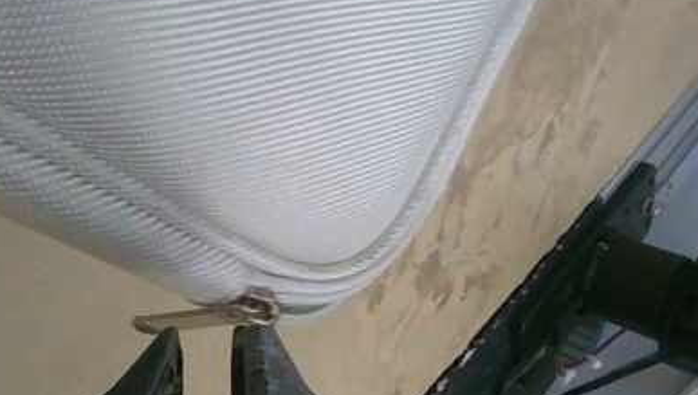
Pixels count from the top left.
Query: What's the depth to the spot at pixel (233, 20)? Report lengths in mm. Reply in plain English.
Result: It's roughly 144 millimetres from the lens.
Query: What depth would a depth sensor at the camera report for the spot at pixel (403, 112)? Report lengths in mm. Reply in plain English.
Result: 195 millimetres from the camera.
Query: How far into the scene is the spot at pixel (536, 334), counting from the camera? Report lengths in mm. Reply in plain English.
Result: Looks like 550 millimetres.
Query: Has the spot at pixel (536, 69) got more than 1000 millimetres of space between it and the camera? (Y/N)
Result: N.
Query: Can you tell how far the spot at pixel (632, 71) is from the camera? Report lengths in mm. Reply in plain English.
Result: Roughly 567 millimetres.
Query: Which is nearer in depth, the spot at pixel (392, 192) or the spot at pixel (621, 132)? Reply in plain English.
Result: the spot at pixel (392, 192)
